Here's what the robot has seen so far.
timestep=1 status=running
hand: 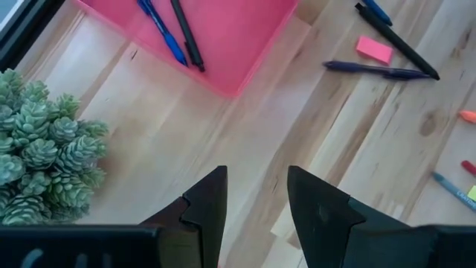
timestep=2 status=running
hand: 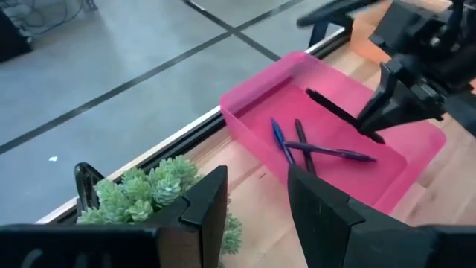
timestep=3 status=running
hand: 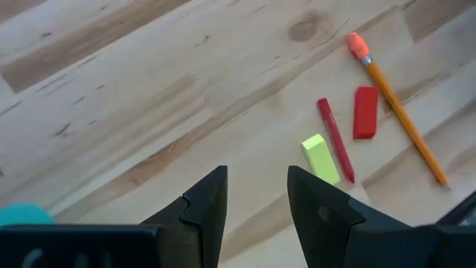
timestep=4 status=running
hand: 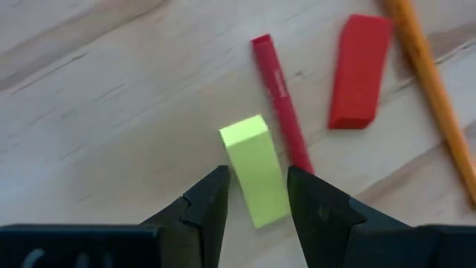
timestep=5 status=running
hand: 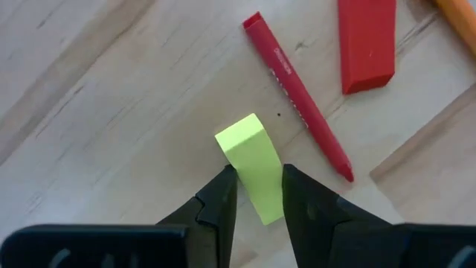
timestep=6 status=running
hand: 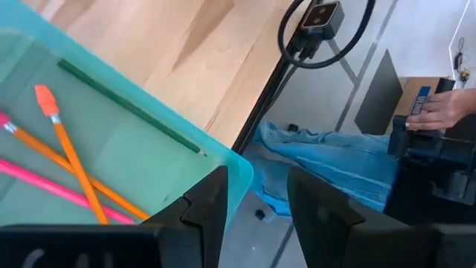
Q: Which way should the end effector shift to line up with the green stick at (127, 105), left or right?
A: left
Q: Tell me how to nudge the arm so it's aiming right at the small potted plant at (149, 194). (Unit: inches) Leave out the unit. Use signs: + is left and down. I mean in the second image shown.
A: (3.4, 2.4)
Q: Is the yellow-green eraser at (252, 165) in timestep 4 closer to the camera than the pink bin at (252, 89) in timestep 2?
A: yep
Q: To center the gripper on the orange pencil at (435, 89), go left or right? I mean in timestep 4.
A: right
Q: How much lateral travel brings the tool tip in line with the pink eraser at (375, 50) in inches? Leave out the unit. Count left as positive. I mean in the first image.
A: -6.5
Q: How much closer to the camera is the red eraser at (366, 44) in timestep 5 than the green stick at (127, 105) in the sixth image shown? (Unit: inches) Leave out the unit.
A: 6.2
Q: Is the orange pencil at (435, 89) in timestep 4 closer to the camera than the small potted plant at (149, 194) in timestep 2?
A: yep
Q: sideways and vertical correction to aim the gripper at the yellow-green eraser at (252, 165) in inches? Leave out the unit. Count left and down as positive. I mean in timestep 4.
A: (0.2, -0.3)
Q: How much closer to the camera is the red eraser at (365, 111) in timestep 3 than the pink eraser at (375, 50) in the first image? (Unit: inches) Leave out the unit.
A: 3.2
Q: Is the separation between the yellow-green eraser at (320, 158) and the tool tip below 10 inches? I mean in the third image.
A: yep
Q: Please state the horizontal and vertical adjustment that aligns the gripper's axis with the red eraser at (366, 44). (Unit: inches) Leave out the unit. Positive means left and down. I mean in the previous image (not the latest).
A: (-1.4, -2.2)
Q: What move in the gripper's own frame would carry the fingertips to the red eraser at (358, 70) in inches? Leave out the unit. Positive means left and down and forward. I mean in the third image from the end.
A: (-1.7, -1.8, 0.6)
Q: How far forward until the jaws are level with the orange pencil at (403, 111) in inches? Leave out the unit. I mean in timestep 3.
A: 5.3
